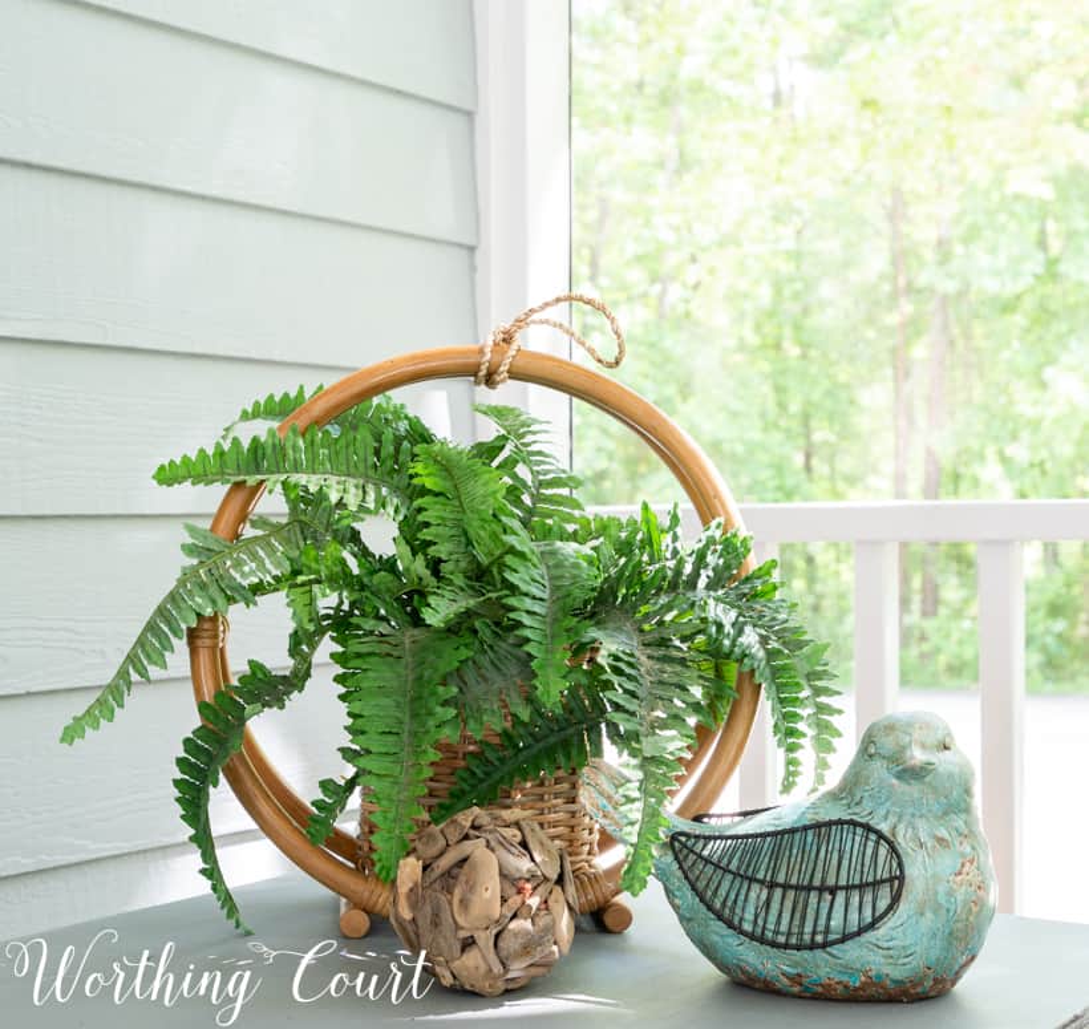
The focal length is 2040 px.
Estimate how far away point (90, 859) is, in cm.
191.8
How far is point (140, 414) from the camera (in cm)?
197.0
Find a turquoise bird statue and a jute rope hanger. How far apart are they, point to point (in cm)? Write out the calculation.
Turquoise bird statue: at (846, 875), depth ≈ 135.8 cm
Jute rope hanger: at (529, 319), depth ≈ 167.6 cm
Gap across the image ≈ 45.3 cm
Depth gap = 167.6 − 135.8 = 31.8 cm
Distance = √(gap across the image² + depth gap²) = √(45.3² + 31.8²) = 55.3 cm
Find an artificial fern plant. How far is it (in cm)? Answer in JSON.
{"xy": [470, 622], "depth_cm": 146.1}
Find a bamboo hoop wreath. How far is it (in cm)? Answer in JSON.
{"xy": [492, 373], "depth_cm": 164.4}
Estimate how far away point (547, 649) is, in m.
1.393
